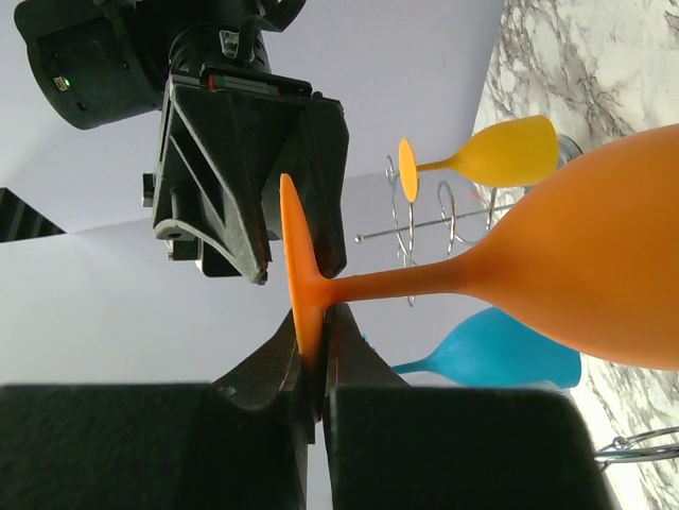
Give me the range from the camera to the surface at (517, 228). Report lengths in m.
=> Approximately 0.123 meters
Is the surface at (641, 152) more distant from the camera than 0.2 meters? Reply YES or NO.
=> NO
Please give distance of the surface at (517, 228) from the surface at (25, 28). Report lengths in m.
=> Approximately 0.271 meters
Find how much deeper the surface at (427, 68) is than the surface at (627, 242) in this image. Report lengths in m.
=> Approximately 0.673 meters
